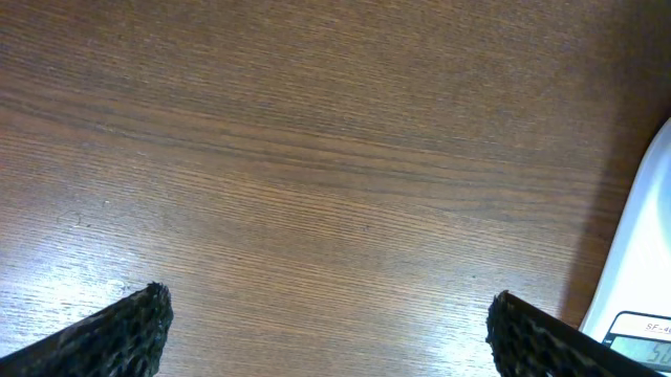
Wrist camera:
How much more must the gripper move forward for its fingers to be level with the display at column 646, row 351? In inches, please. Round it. roughly 3 inches
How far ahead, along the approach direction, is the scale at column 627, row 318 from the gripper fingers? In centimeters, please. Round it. roughly 8 centimeters
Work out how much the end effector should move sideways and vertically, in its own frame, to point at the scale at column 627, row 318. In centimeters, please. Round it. 18 centimeters to the right, 9 centimeters down
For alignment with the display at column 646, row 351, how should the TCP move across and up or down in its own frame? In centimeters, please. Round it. 20 centimeters to the right, 12 centimeters down
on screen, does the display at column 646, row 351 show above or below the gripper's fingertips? below
